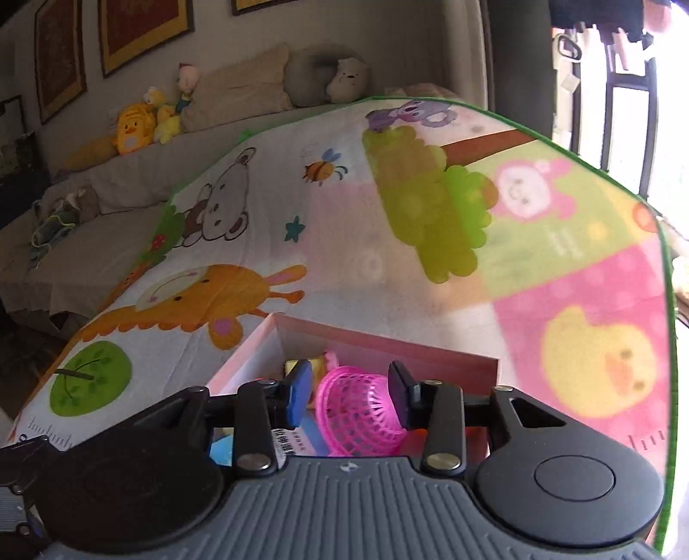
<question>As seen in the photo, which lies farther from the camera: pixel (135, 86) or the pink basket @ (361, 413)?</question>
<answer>pixel (135, 86)</answer>
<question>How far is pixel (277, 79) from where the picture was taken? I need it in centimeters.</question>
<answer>99.0 cm</answer>
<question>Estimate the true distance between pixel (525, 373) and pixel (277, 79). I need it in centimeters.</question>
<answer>121.3 cm</answer>
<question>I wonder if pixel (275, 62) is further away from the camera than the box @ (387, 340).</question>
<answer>yes</answer>
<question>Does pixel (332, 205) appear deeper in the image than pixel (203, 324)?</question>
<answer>yes</answer>
